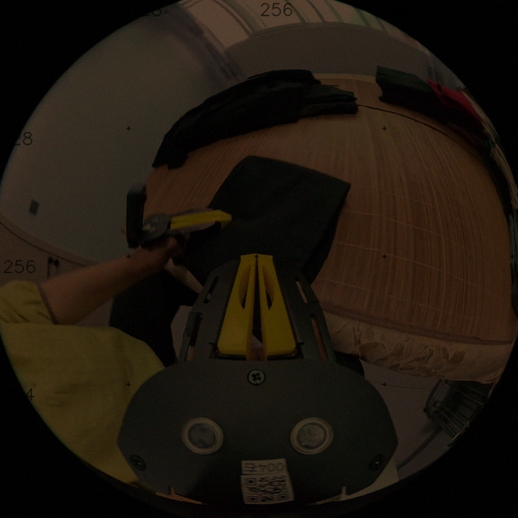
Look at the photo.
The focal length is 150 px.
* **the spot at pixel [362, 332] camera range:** 19 cm.
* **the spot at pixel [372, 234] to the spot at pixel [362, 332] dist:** 17 cm.
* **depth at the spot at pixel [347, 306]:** 21 cm.
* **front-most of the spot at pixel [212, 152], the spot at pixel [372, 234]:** The spot at pixel [372, 234].
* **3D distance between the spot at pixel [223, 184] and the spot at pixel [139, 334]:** 49 cm.
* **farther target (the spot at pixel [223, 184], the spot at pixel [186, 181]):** The spot at pixel [186, 181].
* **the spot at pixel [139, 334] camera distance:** 33 cm.
